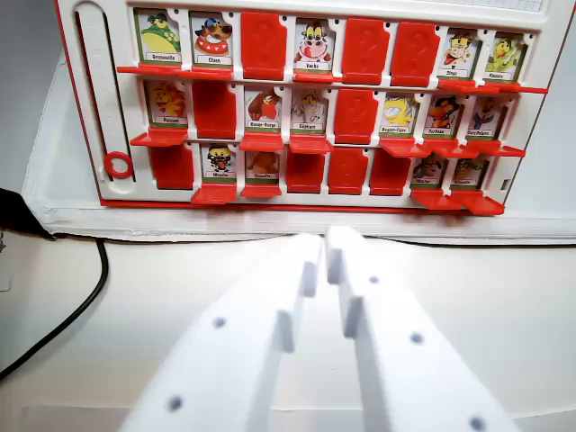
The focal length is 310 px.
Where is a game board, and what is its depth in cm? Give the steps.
Location: (310, 103)
Endpoints: (79, 107), (539, 107)
Apparent span = 539 - 79 = 460 px
Actual span ~ 31.1 cm
Distance = focal length * actual span / apparent span = 310 * 31.1 / 460 = 21.0 cm
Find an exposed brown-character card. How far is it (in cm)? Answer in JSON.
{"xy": [263, 108], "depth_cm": 21.3}
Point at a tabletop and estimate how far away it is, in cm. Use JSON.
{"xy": [162, 297], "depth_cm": 23.4}
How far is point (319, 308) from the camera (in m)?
0.250
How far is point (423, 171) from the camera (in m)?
0.243
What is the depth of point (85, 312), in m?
0.226
